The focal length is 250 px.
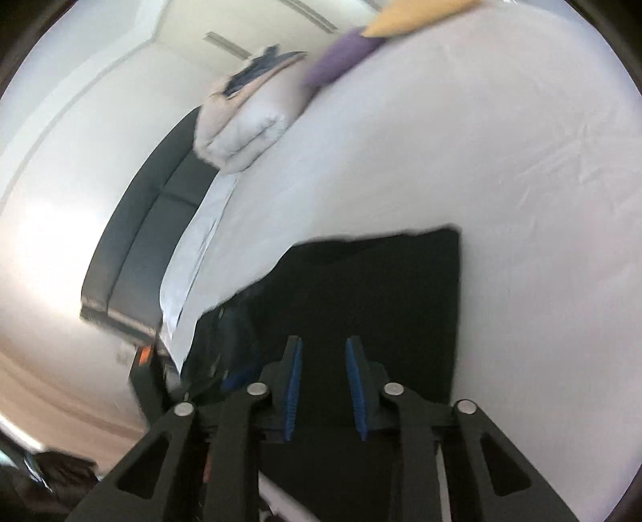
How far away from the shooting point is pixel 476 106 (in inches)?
6.92

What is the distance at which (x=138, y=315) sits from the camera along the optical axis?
1308 mm

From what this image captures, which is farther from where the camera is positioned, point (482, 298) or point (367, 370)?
point (482, 298)

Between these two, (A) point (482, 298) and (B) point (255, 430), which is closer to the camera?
(B) point (255, 430)

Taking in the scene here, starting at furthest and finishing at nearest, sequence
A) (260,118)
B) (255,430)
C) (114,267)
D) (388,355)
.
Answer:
(114,267), (260,118), (388,355), (255,430)

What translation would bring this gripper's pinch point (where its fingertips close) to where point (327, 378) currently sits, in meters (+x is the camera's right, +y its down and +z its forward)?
(0.005, 0.045, 0.058)

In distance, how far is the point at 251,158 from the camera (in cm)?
109.7

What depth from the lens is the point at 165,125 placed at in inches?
63.23

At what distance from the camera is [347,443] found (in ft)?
0.469

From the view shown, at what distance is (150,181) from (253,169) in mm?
1018

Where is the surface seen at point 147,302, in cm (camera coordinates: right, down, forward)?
(-114.3, 17.1, 135.4)

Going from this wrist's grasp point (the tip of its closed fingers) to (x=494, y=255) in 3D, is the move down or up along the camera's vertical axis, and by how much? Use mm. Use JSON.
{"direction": "up", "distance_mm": 49}

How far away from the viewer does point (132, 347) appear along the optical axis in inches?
51.45

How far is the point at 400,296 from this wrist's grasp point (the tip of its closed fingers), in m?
0.074

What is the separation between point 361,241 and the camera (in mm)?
232

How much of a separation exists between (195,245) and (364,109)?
45.64 inches

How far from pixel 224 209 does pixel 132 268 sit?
0.806 m

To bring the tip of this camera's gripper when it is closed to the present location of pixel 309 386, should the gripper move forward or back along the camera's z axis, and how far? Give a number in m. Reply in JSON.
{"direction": "forward", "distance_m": 0.068}

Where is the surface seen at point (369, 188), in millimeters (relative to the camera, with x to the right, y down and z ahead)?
(58, -102, 268)

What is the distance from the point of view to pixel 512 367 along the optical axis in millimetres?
91

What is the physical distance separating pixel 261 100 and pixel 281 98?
8.4cm

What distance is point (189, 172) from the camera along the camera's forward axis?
1.580m

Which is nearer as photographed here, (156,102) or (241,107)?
(241,107)

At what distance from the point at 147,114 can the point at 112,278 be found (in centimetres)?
155.5

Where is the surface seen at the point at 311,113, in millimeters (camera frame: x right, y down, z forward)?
(-27, -594, 758)

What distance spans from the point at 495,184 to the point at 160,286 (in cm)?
157.9

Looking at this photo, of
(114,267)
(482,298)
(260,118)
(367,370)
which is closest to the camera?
(367,370)
